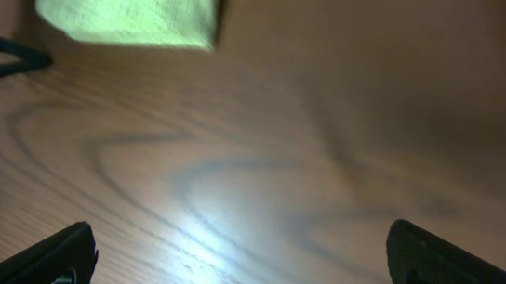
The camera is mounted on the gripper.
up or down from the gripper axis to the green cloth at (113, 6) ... up
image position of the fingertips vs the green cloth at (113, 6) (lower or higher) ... lower
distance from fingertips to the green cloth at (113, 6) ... 0.218 m
